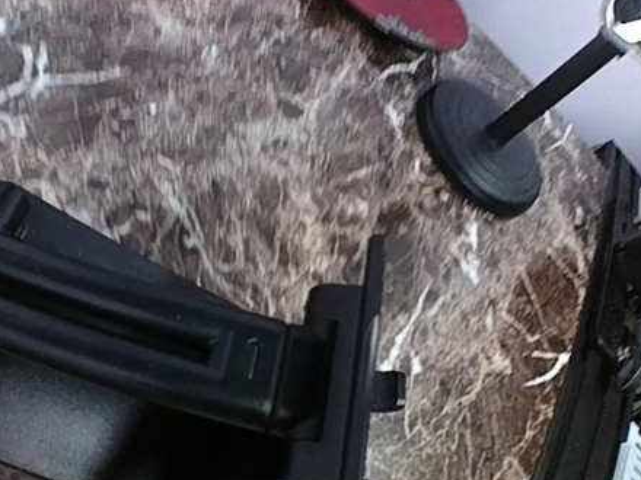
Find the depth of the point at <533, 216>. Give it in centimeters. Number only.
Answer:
35.0
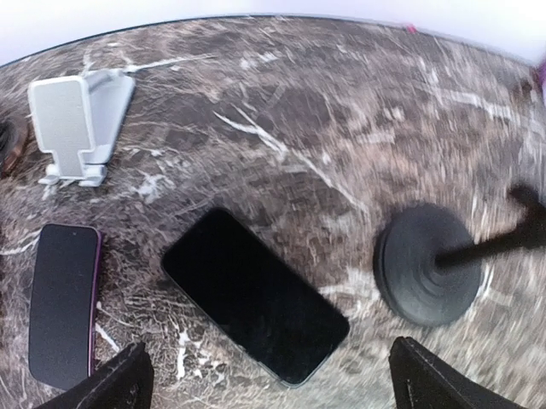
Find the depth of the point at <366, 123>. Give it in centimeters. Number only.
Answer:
28.0
